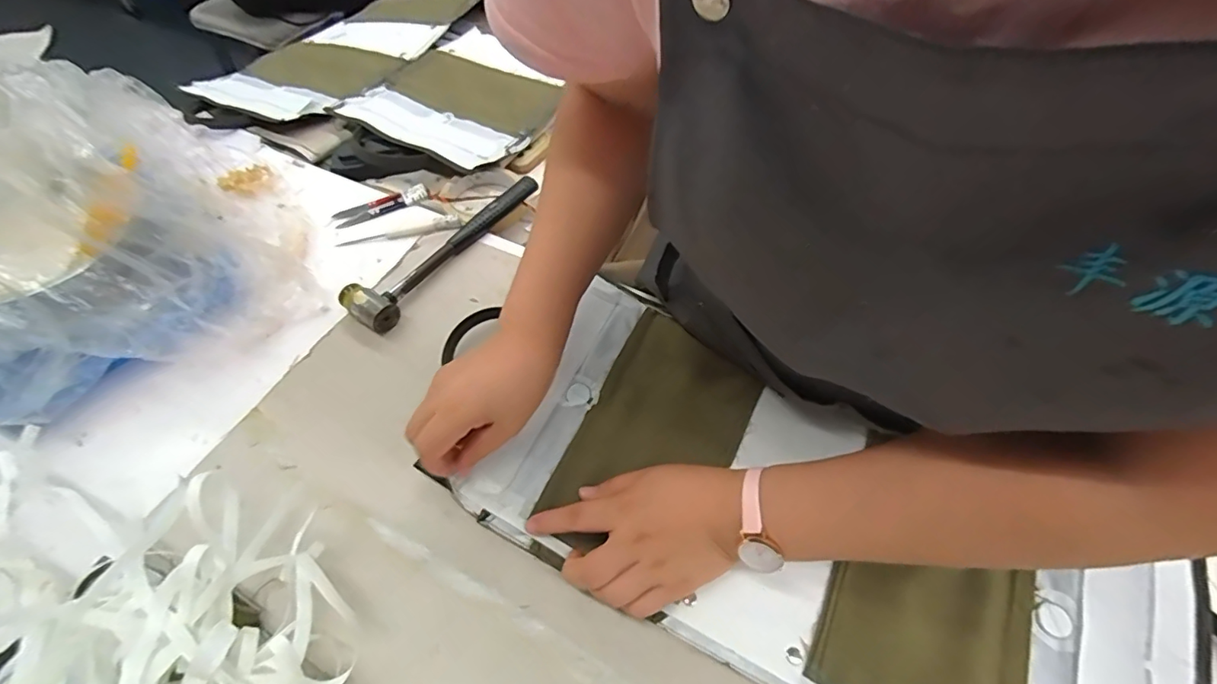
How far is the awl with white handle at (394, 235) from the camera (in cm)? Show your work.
Edges: (338, 246), (462, 220)
Real span across the line of sight ≈ 13.4 cm
Span in the image = √((462 - 338)² + (246 - 220)²) = 127 px
Focal length ≈ 520 px
Depth = focal length × real span / span in the image = 520 × 13.4 / 127 = 54.9 cm
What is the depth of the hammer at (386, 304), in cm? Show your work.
Edges: (341, 305), (538, 183)
Real span across the line of sight ≈ 23.6 cm
Span in the image = √((538 - 341)² + (305 - 183)²) = 232 px
Depth = focal length × real span / span in the image = 520 × 23.6 / 232 = 52.9 cm
